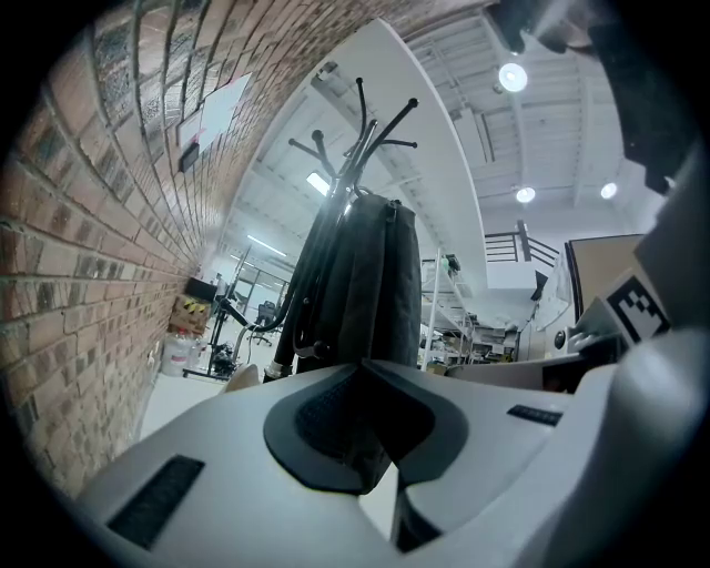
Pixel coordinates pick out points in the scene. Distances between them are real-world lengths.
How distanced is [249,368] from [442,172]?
201.6 centimetres

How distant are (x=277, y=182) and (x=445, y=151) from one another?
2.33m

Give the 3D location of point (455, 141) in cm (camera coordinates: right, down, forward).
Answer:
(82.1, -117.0, 102.3)

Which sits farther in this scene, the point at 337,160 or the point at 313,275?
the point at 337,160

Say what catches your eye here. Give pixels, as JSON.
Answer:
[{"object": "black coat rack", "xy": [366, 127]}]

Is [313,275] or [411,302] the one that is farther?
[313,275]

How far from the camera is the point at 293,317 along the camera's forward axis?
10.26 inches

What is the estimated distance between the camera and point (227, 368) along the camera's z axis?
5.937 ft

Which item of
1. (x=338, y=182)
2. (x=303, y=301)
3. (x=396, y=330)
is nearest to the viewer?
(x=396, y=330)

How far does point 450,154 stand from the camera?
3.818 ft

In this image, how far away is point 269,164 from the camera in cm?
201.3

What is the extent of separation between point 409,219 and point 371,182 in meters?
2.14

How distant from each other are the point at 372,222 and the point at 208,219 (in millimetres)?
1880

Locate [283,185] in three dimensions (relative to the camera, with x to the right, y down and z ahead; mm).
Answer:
(-1162, -1542, 2339)

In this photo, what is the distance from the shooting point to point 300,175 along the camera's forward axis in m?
2.17

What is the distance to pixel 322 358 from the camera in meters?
0.17

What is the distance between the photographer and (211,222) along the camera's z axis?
4.908 ft

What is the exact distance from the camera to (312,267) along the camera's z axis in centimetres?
27.3
